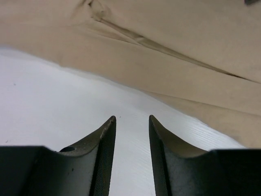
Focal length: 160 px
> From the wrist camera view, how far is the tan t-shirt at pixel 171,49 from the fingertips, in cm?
~15.6 cm
